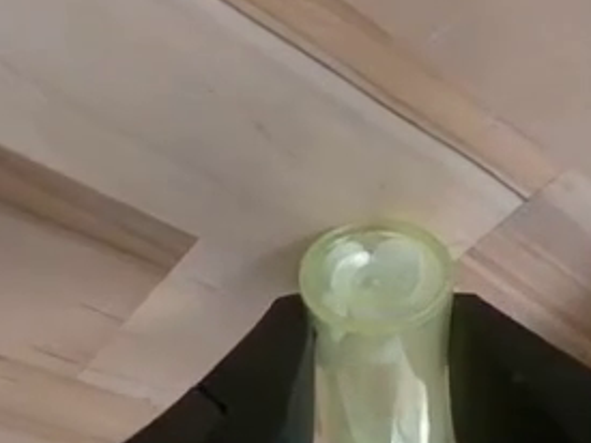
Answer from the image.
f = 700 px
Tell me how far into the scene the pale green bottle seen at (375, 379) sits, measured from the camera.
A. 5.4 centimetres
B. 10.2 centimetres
B
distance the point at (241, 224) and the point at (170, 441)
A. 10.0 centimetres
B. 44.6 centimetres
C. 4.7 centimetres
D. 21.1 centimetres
C
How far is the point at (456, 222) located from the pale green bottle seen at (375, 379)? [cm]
2.7 centimetres
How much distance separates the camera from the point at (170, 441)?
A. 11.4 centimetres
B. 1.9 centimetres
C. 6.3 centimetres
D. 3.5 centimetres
C
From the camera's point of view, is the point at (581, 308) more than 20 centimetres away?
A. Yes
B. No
B
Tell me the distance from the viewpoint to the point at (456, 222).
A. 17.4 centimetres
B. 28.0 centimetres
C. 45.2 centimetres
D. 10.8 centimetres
D
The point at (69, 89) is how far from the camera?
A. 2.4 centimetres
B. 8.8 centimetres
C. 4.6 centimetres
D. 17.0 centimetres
B
